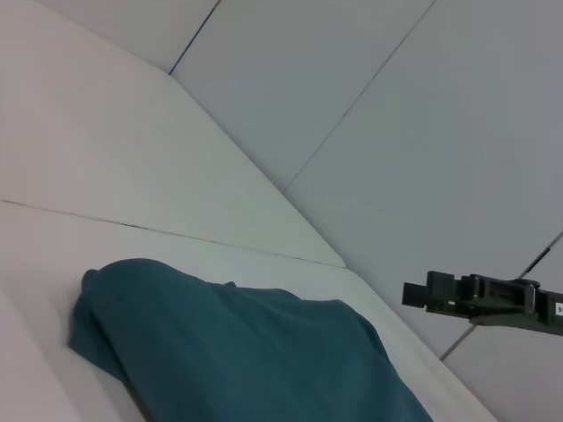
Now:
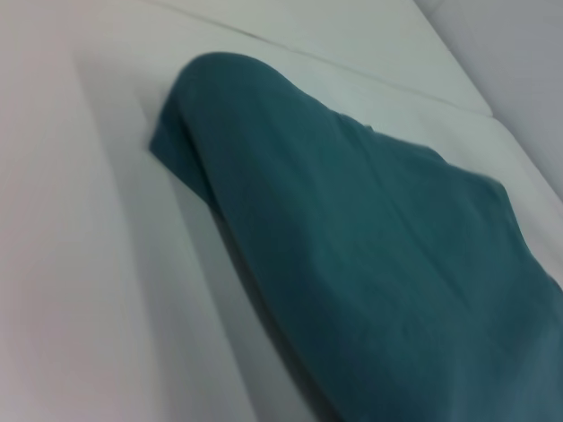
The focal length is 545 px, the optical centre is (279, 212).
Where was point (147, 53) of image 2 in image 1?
[55, 264]
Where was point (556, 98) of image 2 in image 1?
[392, 247]
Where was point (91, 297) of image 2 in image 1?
out of view
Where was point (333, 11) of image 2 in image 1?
[202, 202]
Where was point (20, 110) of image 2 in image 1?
out of view
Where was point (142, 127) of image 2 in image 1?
[58, 326]
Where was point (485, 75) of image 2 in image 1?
[335, 235]
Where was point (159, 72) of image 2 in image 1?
[66, 278]
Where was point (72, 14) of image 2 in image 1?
out of view
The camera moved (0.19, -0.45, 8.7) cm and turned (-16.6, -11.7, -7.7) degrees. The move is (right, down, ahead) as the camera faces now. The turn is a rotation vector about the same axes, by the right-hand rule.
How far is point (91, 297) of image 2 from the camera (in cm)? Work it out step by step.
In image 1: out of view, so can't triangulate
Estimated depth ~ 18.3 cm
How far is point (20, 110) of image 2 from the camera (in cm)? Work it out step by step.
In image 1: out of view, so can't triangulate
Estimated depth ~ 21.0 cm
